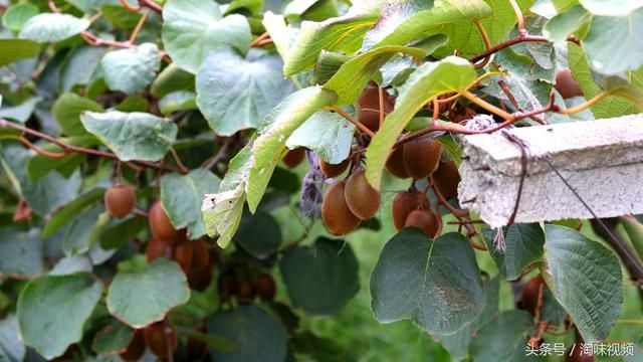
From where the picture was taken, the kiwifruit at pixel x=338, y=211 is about 158 centimetres away.
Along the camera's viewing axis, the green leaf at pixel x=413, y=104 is 133 centimetres out.
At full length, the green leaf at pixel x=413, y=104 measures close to 15 centimetres.
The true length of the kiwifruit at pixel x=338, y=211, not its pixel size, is 6 centimetres.
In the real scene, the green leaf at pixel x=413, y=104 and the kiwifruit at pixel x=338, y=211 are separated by 28 centimetres, point to point.
